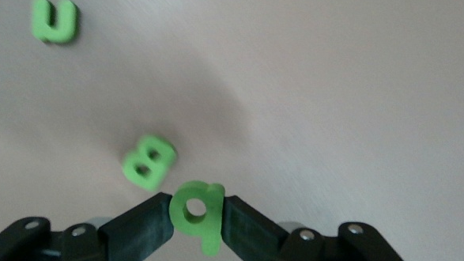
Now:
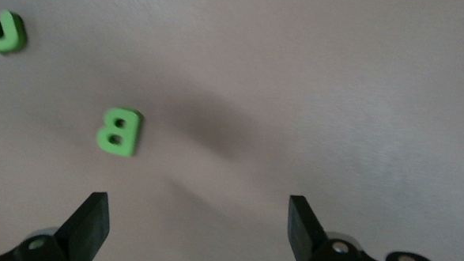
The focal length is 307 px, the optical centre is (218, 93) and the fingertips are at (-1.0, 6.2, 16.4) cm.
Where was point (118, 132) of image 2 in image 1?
[149, 164]
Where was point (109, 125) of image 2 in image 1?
[141, 154]
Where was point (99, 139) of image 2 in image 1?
[126, 166]
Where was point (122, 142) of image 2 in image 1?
[149, 175]
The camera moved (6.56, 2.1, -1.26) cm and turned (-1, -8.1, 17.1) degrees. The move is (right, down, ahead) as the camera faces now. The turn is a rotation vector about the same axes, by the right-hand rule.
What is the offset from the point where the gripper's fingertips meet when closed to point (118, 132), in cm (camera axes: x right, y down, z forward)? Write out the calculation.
Match in image 1: (149, 164)
Lens distortion: small
Corrected for the turn = (149, 164) rotated by (1, 8.1, -17.1) degrees = (215, 168)
Disparity in x = 215 - 118 = 97 px
Pixels from centre = 215 - 218 = -3 px
Depth = (focal length * move right - pixels from centre * move ahead) / disparity = (307 * 6.56 - (-3) * (-1.26)) / 97 = (2013.92 - 3.78) / 97 = 2010.14 / 97 = 20.7 cm
Right of the camera = (x - centre x) * depth / focal length = (118 - 218) * 20.7 / 307 = -6.7 cm
Down from the camera = (y - centre y) * depth / focal length = (132 - 93) * 20.7 / 307 = 2.6 cm
Offset = (right, down, depth) - fingertips = (-6.7, 2.6, 20.7) - (-1.0, 6.2, 16.4) = (-5.7, -3.6, 4.3) cm
Between the fingers? no
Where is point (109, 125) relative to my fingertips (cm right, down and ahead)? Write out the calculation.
Match in image 1: (141, 154)
Lens distortion: small
Corrected for the turn = (141, 154) rotated by (1, 8.1, -17.1) degrees = (205, 160)
Disparity in x = 205 - 109 = 96 px
Pixels from centre = 205 - 218 = -13 px
Depth = (focal length * move right - pixels from centre * move ahead) / disparity = (307 * 6.56 - (-13) * (-1.26)) / 96 = (2013.92 - 16.38) / 96 = 1997.54 / 96 = 20.8 cm
Right of the camera = (x - centre x) * depth / focal length = (109 - 218) * 20.8 / 307 = -7.4 cm
Down from the camera = (y - centre y) * depth / focal length = (125 - 93) * 20.8 / 307 = 2.2 cm
Offset = (right, down, depth) - fingertips = (-7.4, 2.2, 20.8) - (-1.0, 6.2, 16.4) = (-6.4, -4.0, 4.4) cm
Between the fingers? no
